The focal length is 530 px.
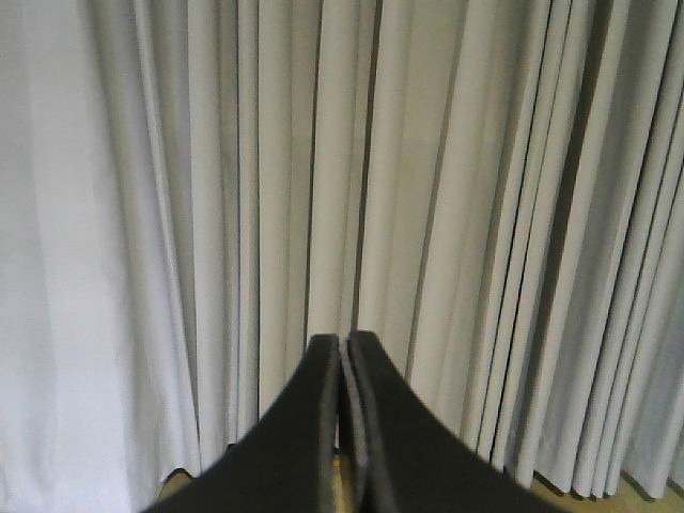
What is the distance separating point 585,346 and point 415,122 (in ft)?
2.051

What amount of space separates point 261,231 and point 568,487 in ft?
3.216

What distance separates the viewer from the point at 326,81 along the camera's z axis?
0.983 m

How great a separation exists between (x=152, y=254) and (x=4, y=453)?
47.3 cm

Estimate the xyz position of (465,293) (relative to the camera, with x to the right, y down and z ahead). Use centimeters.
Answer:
(27.0, 11.9, 117.0)

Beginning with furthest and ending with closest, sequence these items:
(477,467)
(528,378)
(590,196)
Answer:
1. (528,378)
2. (590,196)
3. (477,467)

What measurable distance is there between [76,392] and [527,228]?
95.1 centimetres

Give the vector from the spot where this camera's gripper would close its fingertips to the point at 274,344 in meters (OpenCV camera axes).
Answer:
(-0.151, 0.201, 1.041)

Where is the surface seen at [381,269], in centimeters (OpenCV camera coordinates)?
(8.0, 6.4, 111.2)

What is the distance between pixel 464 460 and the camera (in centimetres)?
7.0

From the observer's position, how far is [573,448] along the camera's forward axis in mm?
1266

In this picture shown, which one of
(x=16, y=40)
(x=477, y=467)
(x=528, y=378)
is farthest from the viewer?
(x=528, y=378)

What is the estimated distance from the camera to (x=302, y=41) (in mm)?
1012

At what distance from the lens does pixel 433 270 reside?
1119mm

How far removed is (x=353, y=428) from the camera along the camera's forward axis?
0.317 ft

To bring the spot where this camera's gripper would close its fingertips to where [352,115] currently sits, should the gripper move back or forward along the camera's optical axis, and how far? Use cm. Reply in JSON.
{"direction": "forward", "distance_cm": 89.7}

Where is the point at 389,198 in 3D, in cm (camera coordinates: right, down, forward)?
(9.3, -8.2, 105.7)

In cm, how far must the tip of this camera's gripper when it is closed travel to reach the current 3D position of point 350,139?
94.0

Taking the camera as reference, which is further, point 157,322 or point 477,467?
point 157,322

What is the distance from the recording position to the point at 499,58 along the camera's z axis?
1.011m

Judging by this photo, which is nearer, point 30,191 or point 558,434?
point 30,191

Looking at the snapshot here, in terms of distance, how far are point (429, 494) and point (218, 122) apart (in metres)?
1.010

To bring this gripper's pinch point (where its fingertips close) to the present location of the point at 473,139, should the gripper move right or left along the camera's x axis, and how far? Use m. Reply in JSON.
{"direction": "right", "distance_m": 0.250}

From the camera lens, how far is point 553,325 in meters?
1.147

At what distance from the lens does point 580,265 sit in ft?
3.740

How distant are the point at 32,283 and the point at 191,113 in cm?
43.5

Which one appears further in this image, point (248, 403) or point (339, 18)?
point (248, 403)
